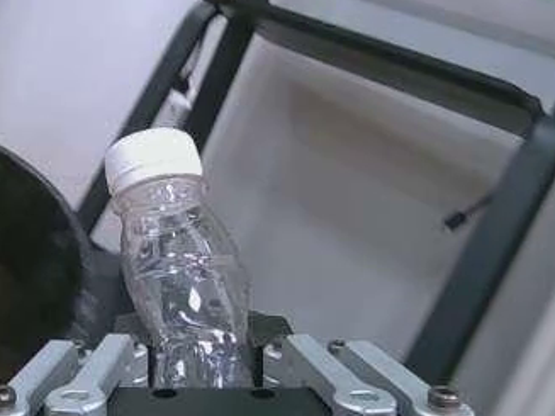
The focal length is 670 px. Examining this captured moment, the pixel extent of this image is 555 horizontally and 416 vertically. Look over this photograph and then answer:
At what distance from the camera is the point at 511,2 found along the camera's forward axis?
3.552 feet

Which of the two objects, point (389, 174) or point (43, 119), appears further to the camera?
point (43, 119)

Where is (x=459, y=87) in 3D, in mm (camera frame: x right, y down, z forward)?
(214, -145, 833)

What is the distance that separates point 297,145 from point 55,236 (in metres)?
0.825

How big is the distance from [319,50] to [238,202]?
0.361 m

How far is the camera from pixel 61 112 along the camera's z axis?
1414 mm

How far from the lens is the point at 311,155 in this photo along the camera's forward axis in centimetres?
119.8

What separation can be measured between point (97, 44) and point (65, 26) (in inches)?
4.23

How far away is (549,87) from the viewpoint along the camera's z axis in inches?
41.76

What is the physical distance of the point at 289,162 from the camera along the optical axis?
1213mm

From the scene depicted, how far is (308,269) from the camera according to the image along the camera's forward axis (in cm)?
119.6

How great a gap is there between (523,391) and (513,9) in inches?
22.34

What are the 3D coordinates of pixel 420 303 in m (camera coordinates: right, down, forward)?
(0.222, 0.151, 1.119)

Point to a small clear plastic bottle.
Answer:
(179,265)

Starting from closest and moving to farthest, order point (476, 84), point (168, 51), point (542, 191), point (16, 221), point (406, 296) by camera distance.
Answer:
point (16, 221)
point (476, 84)
point (542, 191)
point (168, 51)
point (406, 296)

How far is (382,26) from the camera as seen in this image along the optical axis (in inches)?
45.46

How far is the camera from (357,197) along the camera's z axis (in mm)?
1166

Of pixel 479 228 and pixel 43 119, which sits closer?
pixel 479 228
